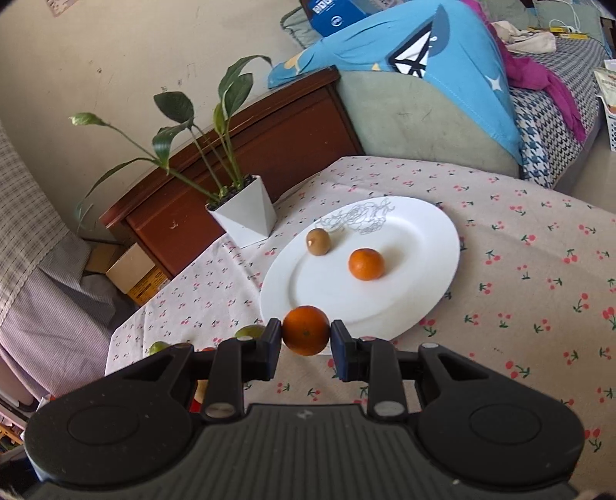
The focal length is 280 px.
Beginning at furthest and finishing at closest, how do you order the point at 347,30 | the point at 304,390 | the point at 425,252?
1. the point at 347,30
2. the point at 425,252
3. the point at 304,390

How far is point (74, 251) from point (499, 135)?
2.752 feet

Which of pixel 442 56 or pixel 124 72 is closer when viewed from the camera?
pixel 442 56

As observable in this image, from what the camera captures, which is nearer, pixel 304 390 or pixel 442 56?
pixel 304 390

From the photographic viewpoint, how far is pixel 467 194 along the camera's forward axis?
0.272 metres

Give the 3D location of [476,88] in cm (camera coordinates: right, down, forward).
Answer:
(20.6, -20.4, 25.2)

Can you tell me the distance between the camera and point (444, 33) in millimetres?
227

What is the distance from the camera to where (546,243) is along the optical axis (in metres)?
0.179

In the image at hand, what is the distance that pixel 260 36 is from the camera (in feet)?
2.234

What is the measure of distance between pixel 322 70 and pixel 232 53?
44.3 centimetres

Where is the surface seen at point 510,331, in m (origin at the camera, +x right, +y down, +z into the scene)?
(0.143, 0.050, 0.156)

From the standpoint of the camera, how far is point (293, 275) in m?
0.309

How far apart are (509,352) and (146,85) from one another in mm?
945

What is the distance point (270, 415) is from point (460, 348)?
165mm

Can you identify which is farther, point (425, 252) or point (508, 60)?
point (508, 60)

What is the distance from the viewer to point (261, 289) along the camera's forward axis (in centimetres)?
33.0

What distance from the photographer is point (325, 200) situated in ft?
1.416

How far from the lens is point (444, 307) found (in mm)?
201

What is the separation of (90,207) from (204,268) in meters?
0.551

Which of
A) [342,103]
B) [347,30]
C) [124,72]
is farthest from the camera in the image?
[124,72]

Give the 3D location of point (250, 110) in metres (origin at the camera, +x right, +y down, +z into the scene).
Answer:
(-0.086, -0.240, 0.416)

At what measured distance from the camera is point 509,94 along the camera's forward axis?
0.817 ft

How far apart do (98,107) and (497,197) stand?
947mm
